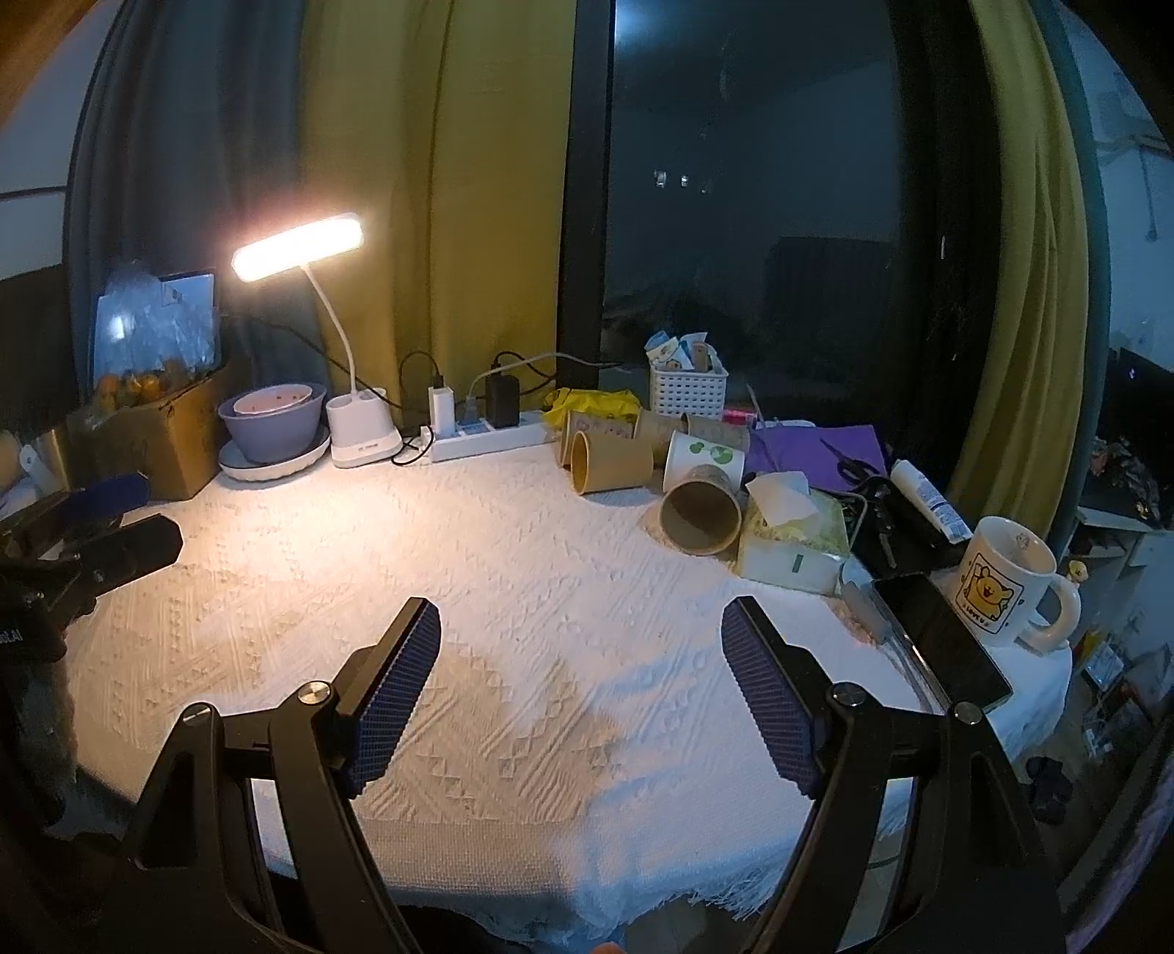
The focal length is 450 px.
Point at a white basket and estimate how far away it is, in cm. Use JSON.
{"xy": [674, 392], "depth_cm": 56.6}
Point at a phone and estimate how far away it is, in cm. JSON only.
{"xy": [939, 637], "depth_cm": 26.2}
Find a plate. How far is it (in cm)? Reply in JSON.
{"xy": [234, 461], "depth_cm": 48.4}
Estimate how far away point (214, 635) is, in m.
0.259
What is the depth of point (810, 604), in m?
0.331
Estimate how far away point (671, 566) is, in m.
0.386
